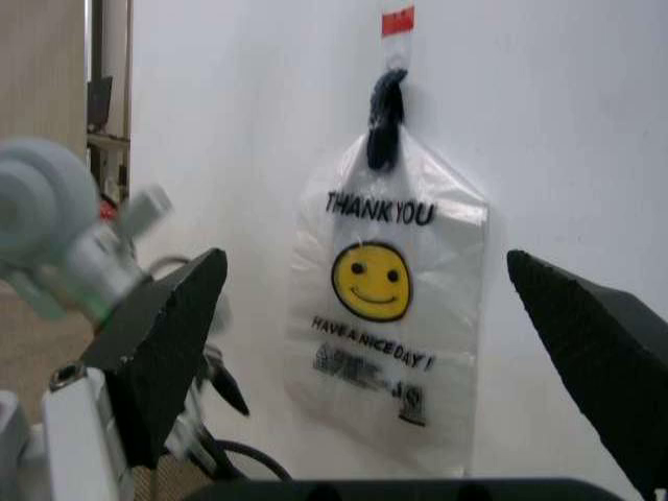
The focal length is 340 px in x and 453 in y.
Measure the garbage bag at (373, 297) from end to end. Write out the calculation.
True span ~ 29.5 cm
Edges: (290, 292), (478, 304)
Span in the image = sqrt((478 - 290)**2 + (304 - 292)**2) = 188 px
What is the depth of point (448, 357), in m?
0.442
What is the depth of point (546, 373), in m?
0.393
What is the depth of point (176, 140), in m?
0.803
